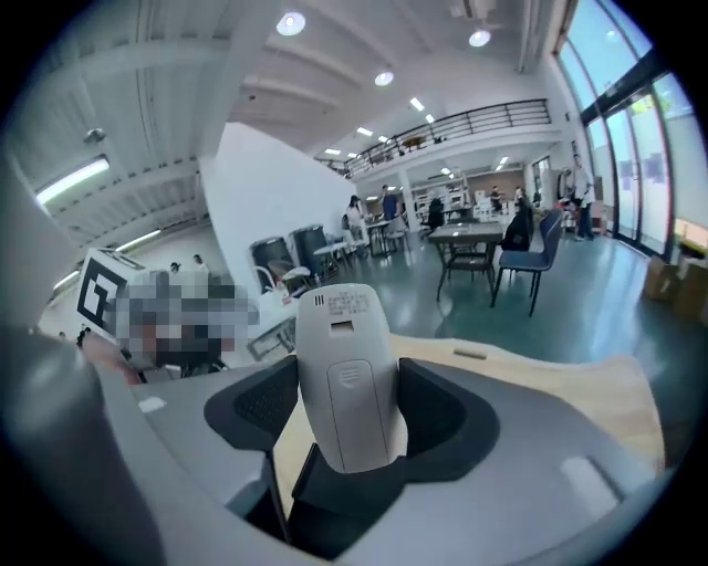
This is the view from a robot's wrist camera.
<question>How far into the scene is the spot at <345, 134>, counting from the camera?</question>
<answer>It's about 5466mm away.</answer>
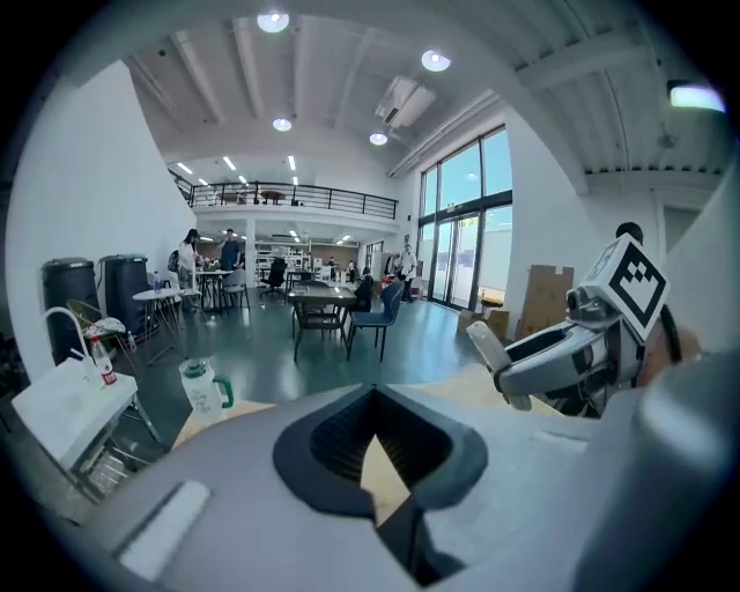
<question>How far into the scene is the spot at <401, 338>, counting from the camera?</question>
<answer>It's about 2350mm away.</answer>
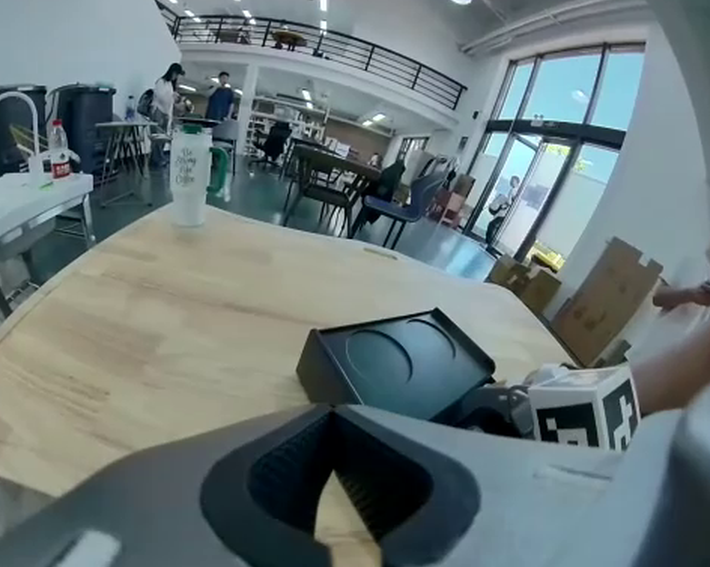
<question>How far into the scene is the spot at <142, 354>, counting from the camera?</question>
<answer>It's about 193mm away.</answer>
